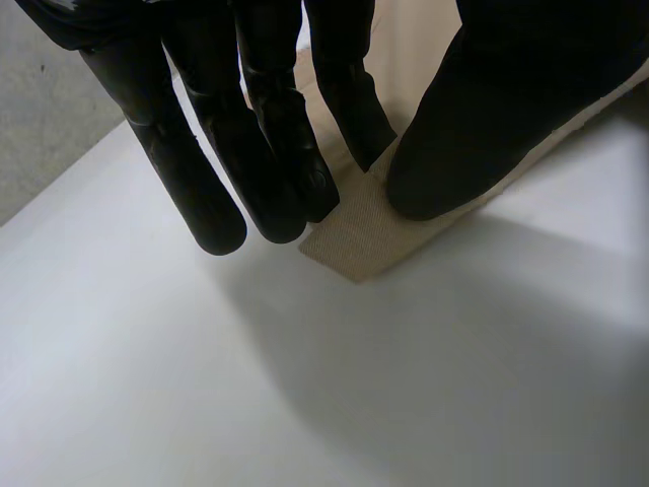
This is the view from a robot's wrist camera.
What's the camera depth reading for pixel (8, 177)?
[A] 2.36m [B] 1.08m [C] 5.16m [D] 0.50m
D
Along the viewing direction, how far away is pixel (63, 105)?
[A] 1.01m [B] 0.25m [C] 0.50m
C
Find the depth of pixel (73, 170).
[A] 1.01m [B] 0.23m [C] 2.14m [D] 0.48m
D
What is the distance between the camera and pixel (70, 95)?
[A] 0.50m [B] 0.88m
A
I'd like the distance from the camera to pixel (119, 117).
[A] 0.25m [B] 0.54m
B
I need the actual distance from pixel (119, 117) to pixel (94, 91), not the on-screen one.
[A] 0.04m [B] 0.09m [C] 0.02m [D] 0.01m
A
How far from the camera would you say pixel (94, 91) is?
[A] 1.06m [B] 0.51m
B
